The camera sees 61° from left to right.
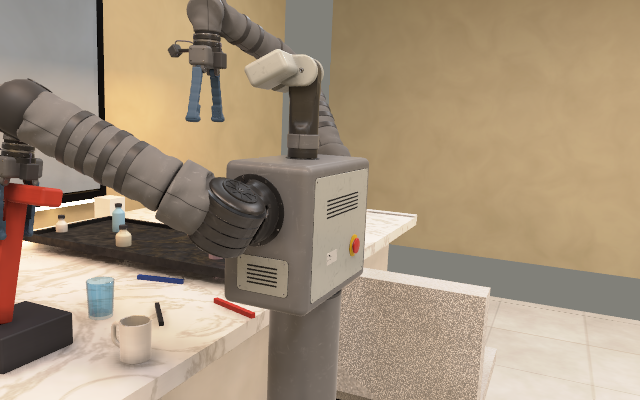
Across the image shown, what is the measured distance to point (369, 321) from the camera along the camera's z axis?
1.790 meters

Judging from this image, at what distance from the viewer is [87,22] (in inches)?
108.27

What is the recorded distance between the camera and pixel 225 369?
5.350 ft

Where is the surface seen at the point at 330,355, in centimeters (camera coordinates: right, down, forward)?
(2.1, 31.8, 110.0)

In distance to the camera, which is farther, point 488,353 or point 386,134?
point 386,134

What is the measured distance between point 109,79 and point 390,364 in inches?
86.56

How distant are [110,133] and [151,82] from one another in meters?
2.594

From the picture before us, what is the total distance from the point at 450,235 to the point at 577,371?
2734 mm

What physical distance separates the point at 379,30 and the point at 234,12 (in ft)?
15.768

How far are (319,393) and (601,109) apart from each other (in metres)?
4.903

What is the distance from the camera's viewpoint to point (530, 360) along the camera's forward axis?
321.7 centimetres

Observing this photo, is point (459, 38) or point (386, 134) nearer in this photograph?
point (459, 38)

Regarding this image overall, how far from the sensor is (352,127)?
606.3 centimetres

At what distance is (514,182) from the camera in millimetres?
5432

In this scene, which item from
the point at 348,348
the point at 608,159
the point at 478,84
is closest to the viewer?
the point at 348,348

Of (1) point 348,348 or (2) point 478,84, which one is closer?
(1) point 348,348

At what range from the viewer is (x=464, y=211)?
18.605ft

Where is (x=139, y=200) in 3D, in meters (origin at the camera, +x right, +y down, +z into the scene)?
(-0.288, 0.001, 0.859)

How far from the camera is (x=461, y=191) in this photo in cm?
565.8

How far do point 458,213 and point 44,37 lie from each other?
14.107 feet

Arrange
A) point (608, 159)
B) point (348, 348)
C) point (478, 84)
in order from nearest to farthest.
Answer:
point (348, 348), point (608, 159), point (478, 84)

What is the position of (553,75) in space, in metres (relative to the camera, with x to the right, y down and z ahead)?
(2.243, -1.196, 5.167)

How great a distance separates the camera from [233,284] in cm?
101.3
